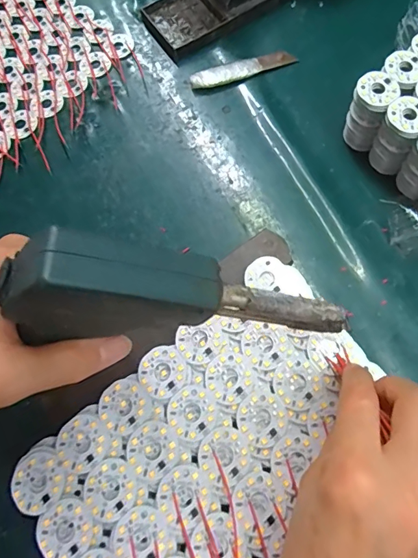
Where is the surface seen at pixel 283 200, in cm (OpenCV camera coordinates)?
(6.4, -6.9, 35.5)

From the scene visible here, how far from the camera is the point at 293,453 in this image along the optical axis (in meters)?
0.285

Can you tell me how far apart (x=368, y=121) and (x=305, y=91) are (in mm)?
81

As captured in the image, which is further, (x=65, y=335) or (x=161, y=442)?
(x=161, y=442)

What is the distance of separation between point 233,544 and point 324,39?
0.414 meters

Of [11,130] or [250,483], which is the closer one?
[250,483]

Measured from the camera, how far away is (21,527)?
31.9 cm

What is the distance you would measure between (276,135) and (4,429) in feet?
1.013

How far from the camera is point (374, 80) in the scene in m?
0.301

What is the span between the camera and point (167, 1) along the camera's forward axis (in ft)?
1.308

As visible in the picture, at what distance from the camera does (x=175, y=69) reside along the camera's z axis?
39.3 cm

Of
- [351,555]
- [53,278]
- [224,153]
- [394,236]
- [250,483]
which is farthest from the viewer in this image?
[224,153]

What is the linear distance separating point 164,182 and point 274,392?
19.0 centimetres

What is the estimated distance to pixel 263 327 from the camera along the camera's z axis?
0.990ft

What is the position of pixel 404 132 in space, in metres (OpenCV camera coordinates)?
(0.143, -0.109, 0.293)

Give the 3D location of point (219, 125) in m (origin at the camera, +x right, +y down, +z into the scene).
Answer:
(0.010, -0.143, 0.375)

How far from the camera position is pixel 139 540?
28.2cm

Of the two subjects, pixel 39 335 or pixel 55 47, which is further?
pixel 55 47

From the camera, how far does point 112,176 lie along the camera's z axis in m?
0.369

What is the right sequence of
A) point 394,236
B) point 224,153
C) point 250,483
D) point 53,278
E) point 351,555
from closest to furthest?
1. point 53,278
2. point 351,555
3. point 250,483
4. point 394,236
5. point 224,153

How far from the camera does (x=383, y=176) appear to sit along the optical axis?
0.357 metres

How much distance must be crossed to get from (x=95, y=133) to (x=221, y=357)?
231 mm

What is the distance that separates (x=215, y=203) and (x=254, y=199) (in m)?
0.033
